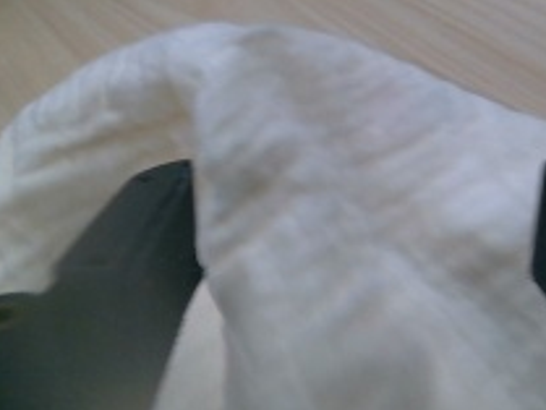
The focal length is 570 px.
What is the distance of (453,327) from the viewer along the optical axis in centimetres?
13.9

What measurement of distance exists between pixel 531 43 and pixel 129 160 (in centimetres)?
12.8

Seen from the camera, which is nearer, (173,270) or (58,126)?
(173,270)

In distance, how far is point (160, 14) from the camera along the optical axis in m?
0.24

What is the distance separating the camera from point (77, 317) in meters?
0.07

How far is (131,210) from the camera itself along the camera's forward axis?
85mm

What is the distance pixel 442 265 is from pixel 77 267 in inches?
3.98

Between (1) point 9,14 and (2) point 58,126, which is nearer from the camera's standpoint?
(2) point 58,126

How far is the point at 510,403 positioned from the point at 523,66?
0.10 meters

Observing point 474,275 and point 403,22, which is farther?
point 403,22

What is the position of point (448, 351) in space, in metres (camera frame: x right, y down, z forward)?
(0.043, 0.035, 0.137)

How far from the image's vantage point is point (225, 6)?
0.23 m

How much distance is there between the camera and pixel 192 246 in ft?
0.32

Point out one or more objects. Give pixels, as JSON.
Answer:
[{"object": "cloth", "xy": [351, 152]}]

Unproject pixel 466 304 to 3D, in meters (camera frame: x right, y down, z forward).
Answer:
(0.049, 0.025, 0.141)

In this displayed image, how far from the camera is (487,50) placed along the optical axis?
0.18 meters

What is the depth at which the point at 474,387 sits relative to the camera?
133 mm
